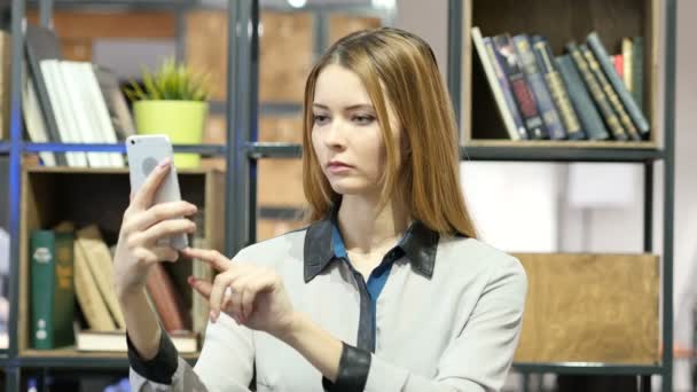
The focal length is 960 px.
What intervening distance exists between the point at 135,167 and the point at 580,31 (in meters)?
1.67

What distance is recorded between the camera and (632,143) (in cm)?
231

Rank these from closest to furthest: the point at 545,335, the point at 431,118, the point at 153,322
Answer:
1. the point at 153,322
2. the point at 431,118
3. the point at 545,335

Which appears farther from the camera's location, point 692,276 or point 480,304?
point 692,276

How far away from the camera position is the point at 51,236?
2.37 meters

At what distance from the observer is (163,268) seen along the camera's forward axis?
2.52 meters

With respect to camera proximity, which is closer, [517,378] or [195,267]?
[195,267]

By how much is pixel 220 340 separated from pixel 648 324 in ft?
4.09

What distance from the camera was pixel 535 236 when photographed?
5.19m

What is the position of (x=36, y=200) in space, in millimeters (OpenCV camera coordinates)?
(-795, 10, 2441)

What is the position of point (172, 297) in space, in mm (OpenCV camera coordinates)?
(-448, 259, 2445)

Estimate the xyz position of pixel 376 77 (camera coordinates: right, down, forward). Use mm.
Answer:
(42, -179, 1445)

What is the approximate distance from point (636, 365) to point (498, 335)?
994mm

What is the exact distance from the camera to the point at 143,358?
50.8 inches

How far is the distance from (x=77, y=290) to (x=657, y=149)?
1.48 metres

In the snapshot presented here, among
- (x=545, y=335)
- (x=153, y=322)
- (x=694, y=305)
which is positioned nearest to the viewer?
(x=153, y=322)

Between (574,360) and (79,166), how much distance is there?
1.32 metres

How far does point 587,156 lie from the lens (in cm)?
234

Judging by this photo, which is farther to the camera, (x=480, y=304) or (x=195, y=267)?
(x=195, y=267)

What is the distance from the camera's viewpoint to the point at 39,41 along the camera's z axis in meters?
2.48

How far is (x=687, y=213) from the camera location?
5219mm

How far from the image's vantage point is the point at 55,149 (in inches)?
93.6

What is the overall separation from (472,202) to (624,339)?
2.73 meters
